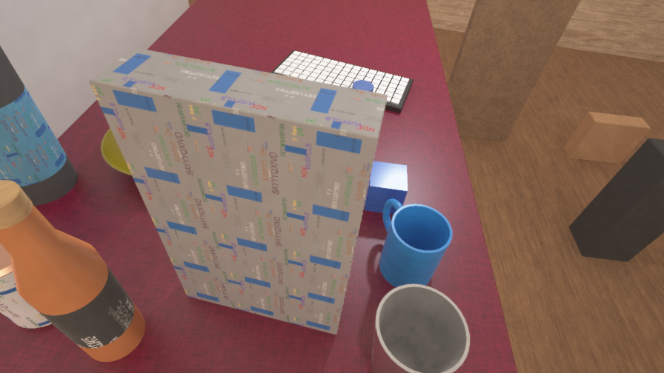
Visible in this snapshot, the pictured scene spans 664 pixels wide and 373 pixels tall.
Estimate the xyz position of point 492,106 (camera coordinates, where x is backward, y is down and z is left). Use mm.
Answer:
(-2052, -457, -912)

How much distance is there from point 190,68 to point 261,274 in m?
0.204

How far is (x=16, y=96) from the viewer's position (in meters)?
0.436

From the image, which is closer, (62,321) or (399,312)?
(62,321)

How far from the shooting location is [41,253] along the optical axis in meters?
0.270

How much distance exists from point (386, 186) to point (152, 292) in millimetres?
336

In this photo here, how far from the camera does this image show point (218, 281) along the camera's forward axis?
393mm

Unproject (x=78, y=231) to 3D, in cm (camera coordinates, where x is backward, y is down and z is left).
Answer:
(-49.5, 6.1, 34.8)

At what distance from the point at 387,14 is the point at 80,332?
3.635ft

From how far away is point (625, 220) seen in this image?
1457 millimetres

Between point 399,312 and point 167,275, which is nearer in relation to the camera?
point 399,312

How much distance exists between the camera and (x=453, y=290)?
1.557 feet

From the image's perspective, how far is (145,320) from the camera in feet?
1.371

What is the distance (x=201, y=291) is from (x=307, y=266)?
167 mm

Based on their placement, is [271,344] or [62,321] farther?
[271,344]

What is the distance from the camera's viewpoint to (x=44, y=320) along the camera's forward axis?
0.394 m

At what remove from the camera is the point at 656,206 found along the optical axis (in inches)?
54.57

